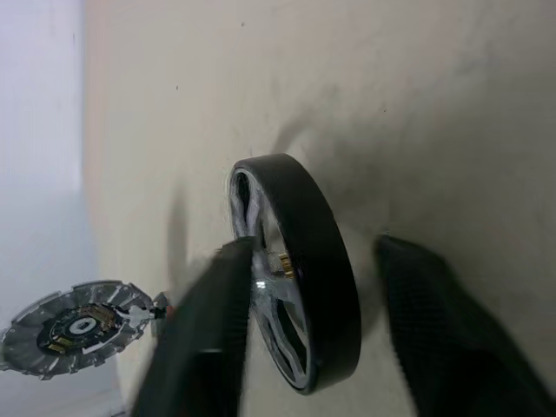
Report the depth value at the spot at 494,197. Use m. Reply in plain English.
Looking through the camera, the spot at 494,197 is about 0.078 m away.
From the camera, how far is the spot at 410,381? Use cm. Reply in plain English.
Along the camera's viewing axis, the spot at 410,381 is 7.5 cm out.
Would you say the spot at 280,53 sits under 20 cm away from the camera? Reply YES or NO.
YES
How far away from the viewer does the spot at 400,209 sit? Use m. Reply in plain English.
Measured from the camera, the spot at 400,209 is 0.098 m away.
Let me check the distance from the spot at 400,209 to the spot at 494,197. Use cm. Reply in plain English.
The distance separating the spot at 400,209 and the spot at 494,197 is roughly 2.5 cm.
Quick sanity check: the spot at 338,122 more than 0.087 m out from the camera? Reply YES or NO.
YES
